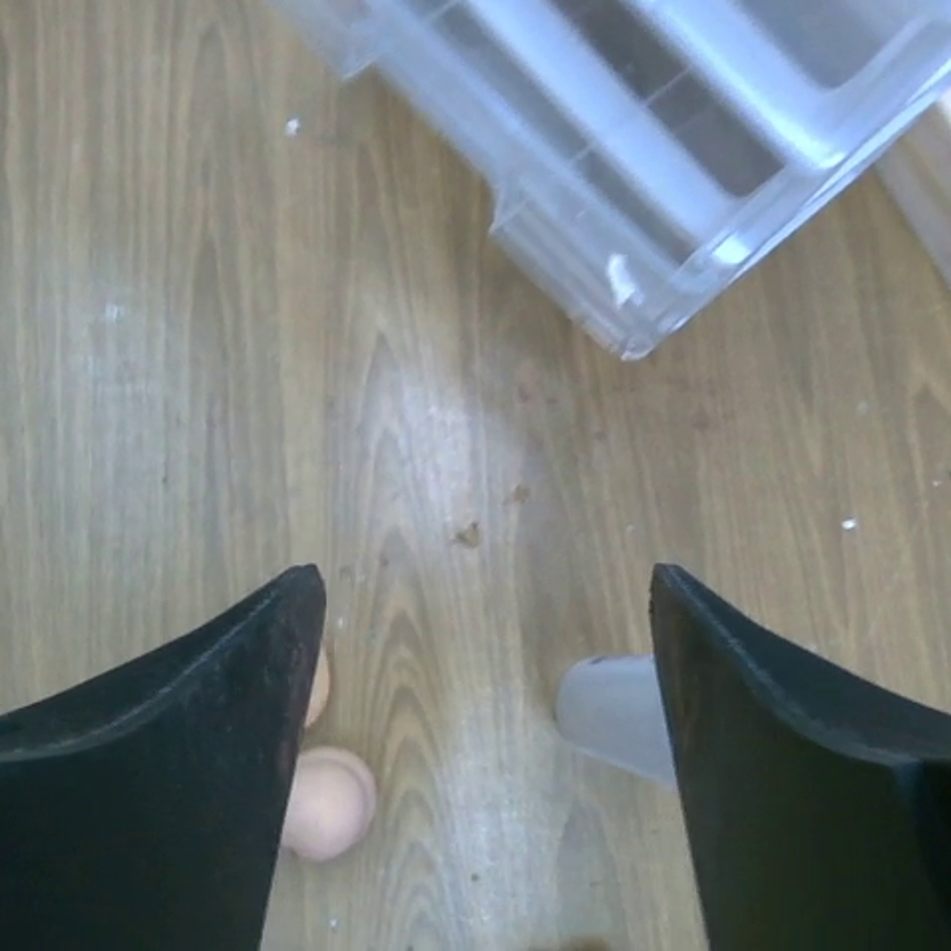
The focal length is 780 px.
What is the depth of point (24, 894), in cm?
6.2
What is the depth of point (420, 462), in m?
0.346
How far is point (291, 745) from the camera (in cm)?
12.9
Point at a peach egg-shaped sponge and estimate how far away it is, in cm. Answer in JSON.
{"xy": [331, 814], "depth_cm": 26.1}
